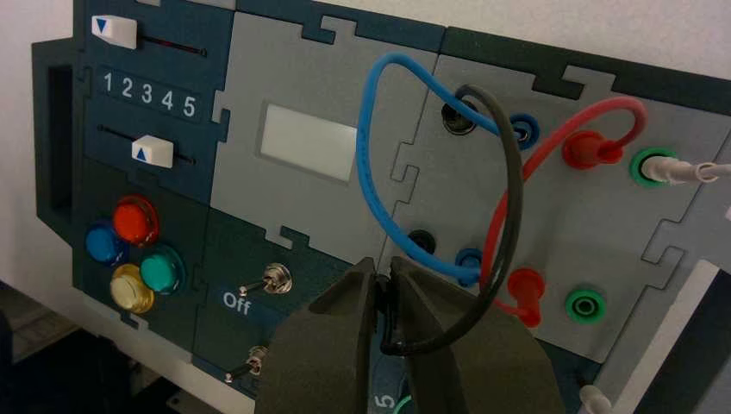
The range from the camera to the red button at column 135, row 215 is 0.210 m.
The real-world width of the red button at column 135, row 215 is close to 0.027 m.
